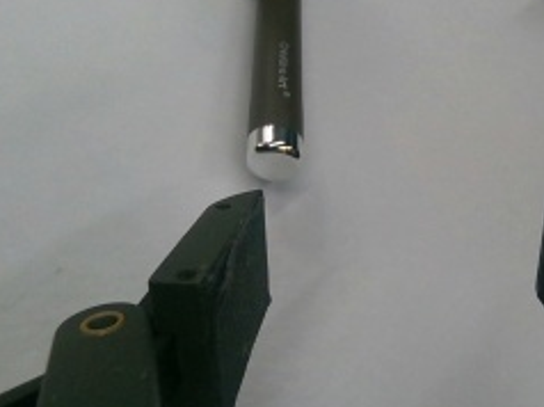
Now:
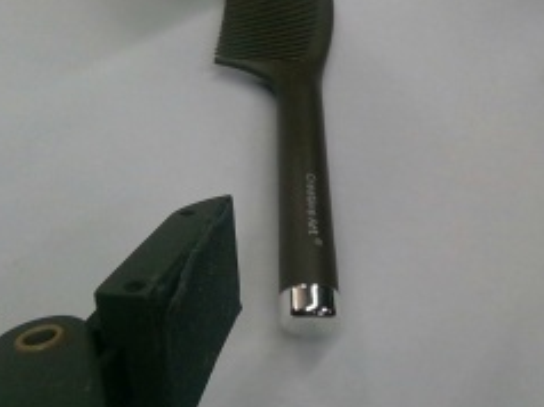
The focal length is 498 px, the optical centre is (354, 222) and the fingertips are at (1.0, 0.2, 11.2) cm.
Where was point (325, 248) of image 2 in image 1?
[293, 101]
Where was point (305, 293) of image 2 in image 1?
[271, 132]
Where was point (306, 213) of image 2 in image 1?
[277, 73]
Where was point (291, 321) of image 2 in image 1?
[255, 158]
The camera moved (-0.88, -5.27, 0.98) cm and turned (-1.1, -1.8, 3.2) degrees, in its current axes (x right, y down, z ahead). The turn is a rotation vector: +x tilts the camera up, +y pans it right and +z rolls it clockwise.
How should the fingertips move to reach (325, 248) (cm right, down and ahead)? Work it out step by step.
Match in image 1: (293, 101)
Lens distortion: small
Corrected for the turn = (293, 101) rotated by (1.1, 1.8, -3.2) degrees = (302, 94)
Parallax in y = 94 - 248 = -154 px
Pixels from centre = 94 - 222 = -128 px
Depth = (focal length * move down - pixels from centre * move ahead) / parallax = (498 * (-5.27) - (-128) * 0.98) / (-154) = (-2624.46 - (-125.44)) / (-154) = -2499.02 / (-154) = 16.2 cm
Right of the camera = (x - centre x) * depth / focal length = (325 - 354) * 16.2 / 498 = -0.9 cm
Down from the camera = (y - centre y) * depth / focal length = (248 - 222) * 16.2 / 498 = 0.8 cm
From the fingertips = (right, down, depth) - fingertips = (-0.9, 0.8, 16.2) - (1.0, 0.2, 11.2) = (-1.9, 0.6, 5.0) cm
Between the fingers? no
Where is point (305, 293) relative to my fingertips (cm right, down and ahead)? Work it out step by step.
Match in image 1: (271, 132)
Lens distortion: small
Corrected for the turn = (271, 132) rotated by (1.1, 1.8, -3.2) degrees = (282, 127)
Parallax in y = 127 - 293 = -166 px
Pixels from centre = 127 - 222 = -95 px
Depth = (focal length * move down - pixels from centre * move ahead) / parallax = (498 * (-5.27) - (-95) * 0.98) / (-166) = (-2624.46 - (-93.1)) / (-166) = -2531.36 / (-166) = 15.2 cm
Right of the camera = (x - centre x) * depth / focal length = (305 - 354) * 15.2 / 498 = -1.5 cm
Down from the camera = (y - centre y) * depth / focal length = (293 - 222) * 15.2 / 498 = 2.2 cm
From the fingertips = (right, down, depth) - fingertips = (-1.5, 2.2, 15.2) - (1.0, 0.2, 11.2) = (-2.5, 2.0, 4.0) cm
Between the fingers? no
